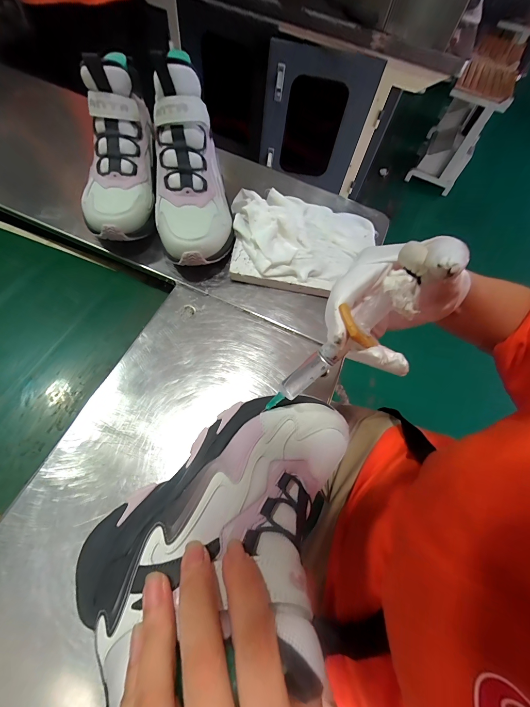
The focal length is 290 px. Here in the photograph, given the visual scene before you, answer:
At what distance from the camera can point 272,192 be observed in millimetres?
431

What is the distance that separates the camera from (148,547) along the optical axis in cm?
18.3

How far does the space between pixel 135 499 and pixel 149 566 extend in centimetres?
5.6

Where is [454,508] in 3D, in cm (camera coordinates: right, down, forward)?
(14.7, 12.0, 22.5)

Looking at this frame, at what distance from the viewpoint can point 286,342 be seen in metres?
0.36

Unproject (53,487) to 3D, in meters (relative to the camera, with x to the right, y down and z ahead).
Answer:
(-0.193, 0.122, 0.266)

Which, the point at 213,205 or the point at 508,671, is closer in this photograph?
the point at 508,671

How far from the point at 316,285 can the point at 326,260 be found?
1.84 inches

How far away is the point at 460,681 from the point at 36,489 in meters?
0.34

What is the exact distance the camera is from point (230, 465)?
21.3 cm

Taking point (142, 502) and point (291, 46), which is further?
point (291, 46)

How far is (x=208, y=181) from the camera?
1.203 feet

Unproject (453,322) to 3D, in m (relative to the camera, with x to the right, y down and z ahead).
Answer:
(0.191, -0.032, 0.296)

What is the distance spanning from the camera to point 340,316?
0.20 meters

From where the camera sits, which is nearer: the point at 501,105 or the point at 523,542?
the point at 523,542

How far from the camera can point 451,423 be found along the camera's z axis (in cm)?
54.9

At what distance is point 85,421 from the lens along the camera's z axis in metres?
0.30

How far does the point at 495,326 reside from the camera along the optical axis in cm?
31.5

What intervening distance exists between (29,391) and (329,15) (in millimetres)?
1353

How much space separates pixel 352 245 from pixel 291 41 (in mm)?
1170

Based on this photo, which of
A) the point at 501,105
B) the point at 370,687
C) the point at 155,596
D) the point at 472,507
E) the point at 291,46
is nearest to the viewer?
the point at 155,596

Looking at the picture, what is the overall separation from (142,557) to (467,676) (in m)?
0.20

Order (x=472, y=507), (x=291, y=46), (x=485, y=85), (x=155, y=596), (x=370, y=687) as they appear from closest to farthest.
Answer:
(x=155, y=596)
(x=472, y=507)
(x=370, y=687)
(x=291, y=46)
(x=485, y=85)
